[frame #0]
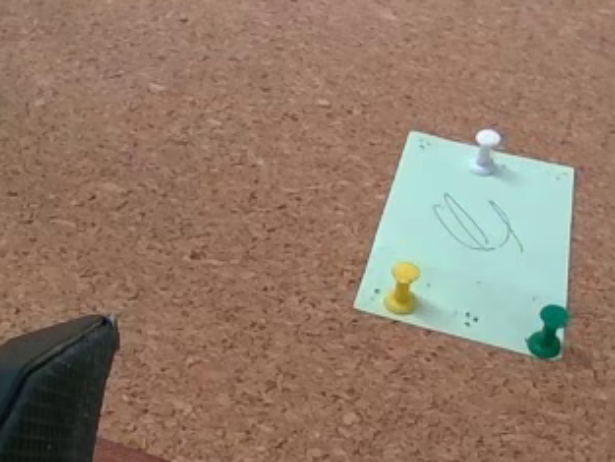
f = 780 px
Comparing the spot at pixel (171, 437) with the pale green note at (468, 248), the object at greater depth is the pale green note at (468, 248).
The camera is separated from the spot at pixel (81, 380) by 9.1cm.
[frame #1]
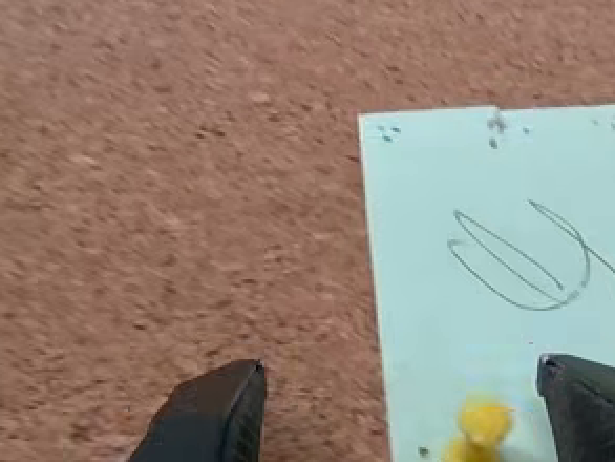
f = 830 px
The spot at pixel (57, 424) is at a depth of 10.9cm.
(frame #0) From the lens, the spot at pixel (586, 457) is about 16.0cm away.
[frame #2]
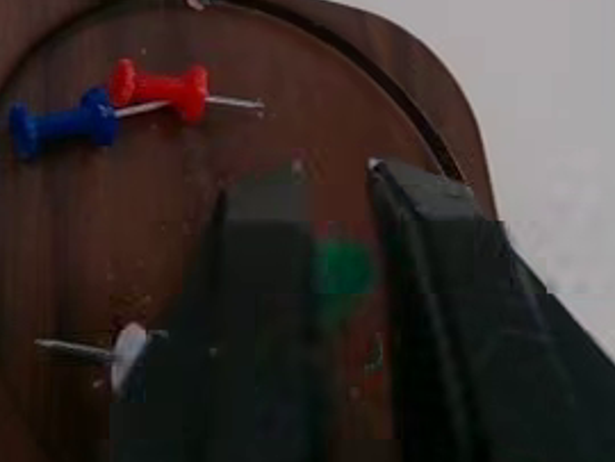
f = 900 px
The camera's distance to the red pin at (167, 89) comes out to 13.3cm.
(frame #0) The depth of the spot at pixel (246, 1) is 28.8cm.
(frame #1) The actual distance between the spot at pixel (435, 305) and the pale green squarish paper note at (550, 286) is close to 1.9cm.
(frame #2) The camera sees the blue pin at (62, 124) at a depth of 12.0cm.
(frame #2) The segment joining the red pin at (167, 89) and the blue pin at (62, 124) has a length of 1.9cm.
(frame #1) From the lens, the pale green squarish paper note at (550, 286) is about 12.9cm away.
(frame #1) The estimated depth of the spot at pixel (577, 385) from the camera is 10.0cm.
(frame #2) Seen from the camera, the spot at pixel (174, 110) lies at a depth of 13.5cm.
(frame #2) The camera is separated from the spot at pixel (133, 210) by 12.7cm.
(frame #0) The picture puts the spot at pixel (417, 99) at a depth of 25.1cm.
